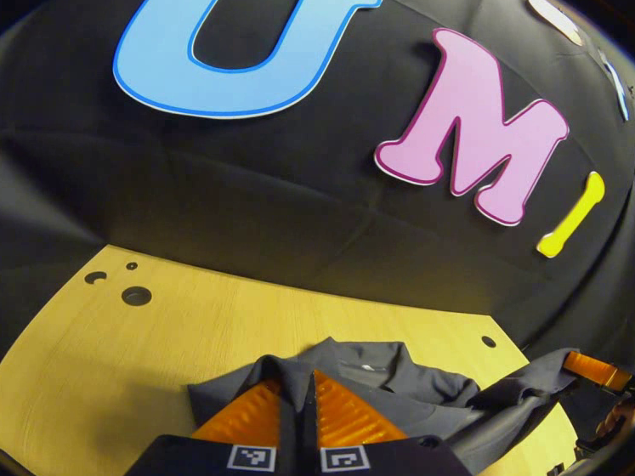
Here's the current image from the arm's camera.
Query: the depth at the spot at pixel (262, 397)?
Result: roughly 9.6 cm
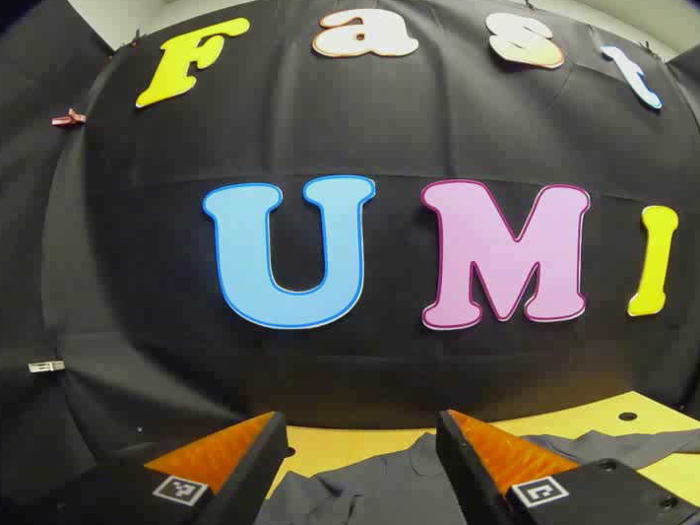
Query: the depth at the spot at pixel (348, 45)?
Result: roughly 53.9 cm
